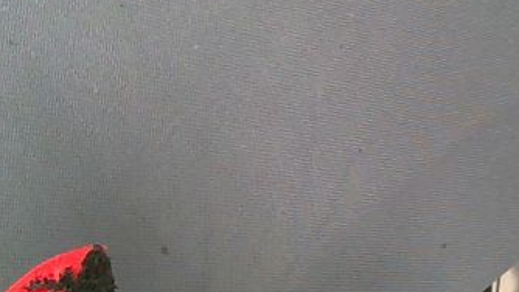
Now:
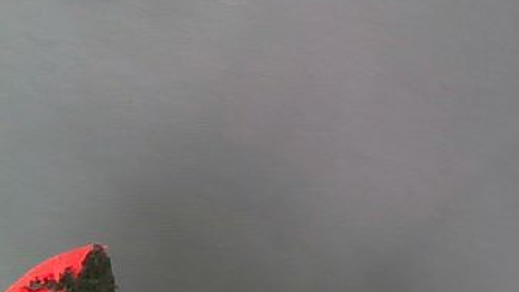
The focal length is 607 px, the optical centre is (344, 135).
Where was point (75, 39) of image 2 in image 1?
out of view
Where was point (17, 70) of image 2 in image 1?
out of view
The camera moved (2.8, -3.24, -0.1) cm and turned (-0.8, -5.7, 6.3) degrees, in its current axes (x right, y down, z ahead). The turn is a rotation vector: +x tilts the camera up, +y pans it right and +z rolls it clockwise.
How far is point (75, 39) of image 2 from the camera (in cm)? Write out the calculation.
In image 1: out of view, so can't triangulate
Depth by eye ≈ 18.3 cm
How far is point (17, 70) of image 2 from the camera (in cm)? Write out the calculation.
In image 1: out of view, so can't triangulate
Depth by eye ≈ 17.7 cm
